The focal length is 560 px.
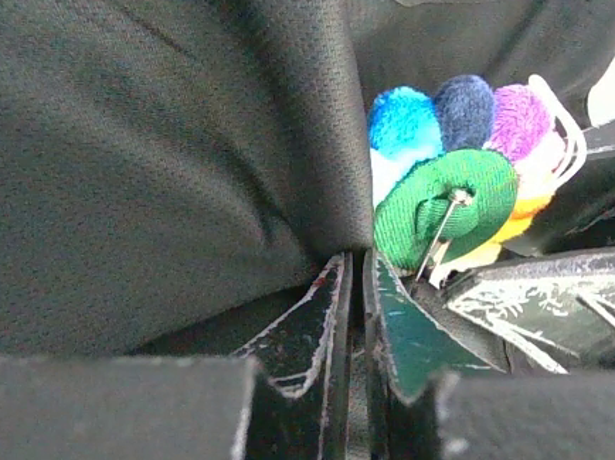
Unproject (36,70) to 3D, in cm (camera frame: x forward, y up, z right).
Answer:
(9.1, 2.5, -4.3)

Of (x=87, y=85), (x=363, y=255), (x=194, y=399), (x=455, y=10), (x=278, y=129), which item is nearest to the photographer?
(x=194, y=399)

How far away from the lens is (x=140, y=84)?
0.101 metres

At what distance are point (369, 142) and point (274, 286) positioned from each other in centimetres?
4.0

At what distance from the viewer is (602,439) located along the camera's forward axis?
0.101 feet

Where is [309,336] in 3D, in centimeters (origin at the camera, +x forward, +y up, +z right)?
(9.1, -1.7, 0.1)

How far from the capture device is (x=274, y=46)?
0.351ft

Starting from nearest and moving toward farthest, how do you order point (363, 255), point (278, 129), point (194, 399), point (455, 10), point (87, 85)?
point (194, 399)
point (87, 85)
point (278, 129)
point (363, 255)
point (455, 10)

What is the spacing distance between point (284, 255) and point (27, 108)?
2.46 inches

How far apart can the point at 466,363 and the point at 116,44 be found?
78 millimetres

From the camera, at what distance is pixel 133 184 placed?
104mm

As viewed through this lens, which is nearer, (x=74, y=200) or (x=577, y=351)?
(x=74, y=200)

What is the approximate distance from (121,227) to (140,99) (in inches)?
0.93

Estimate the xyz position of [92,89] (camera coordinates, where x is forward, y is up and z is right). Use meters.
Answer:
(0.096, 0.024, -0.036)

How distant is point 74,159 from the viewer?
9.7 centimetres

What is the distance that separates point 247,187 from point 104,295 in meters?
0.035

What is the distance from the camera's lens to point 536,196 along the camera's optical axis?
0.141 metres

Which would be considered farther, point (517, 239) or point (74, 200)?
point (517, 239)

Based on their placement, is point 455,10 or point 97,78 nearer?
point 97,78

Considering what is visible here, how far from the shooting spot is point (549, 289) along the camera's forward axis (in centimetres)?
13.6

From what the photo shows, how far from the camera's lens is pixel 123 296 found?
0.109m

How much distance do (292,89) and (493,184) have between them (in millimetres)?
58

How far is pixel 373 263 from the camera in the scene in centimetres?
12.8
